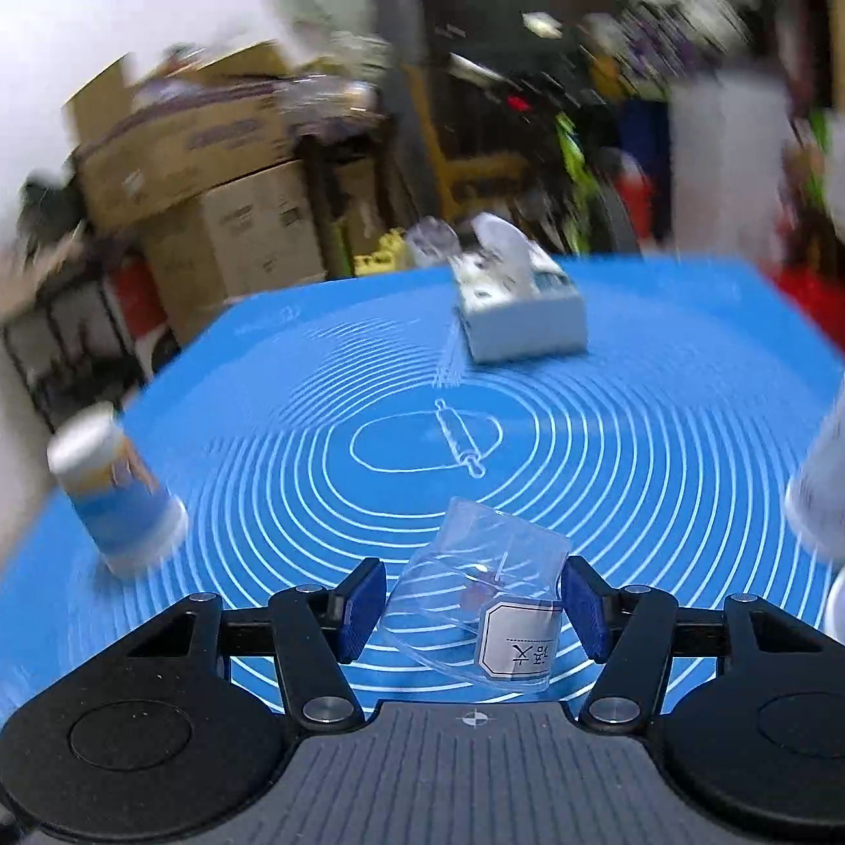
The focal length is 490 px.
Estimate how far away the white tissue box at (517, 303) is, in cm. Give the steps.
True size ≈ 8.9 cm
Opposite edges: (458, 311), (580, 295)
Size in pixels = √((580 − 458)² + (311 − 295)²) = 123 px
Depth = focal length × true size / size in pixels = 490 × 8.9 / 123 = 35.5 cm
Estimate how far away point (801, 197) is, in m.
0.84
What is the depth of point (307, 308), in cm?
51.8
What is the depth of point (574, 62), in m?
1.08
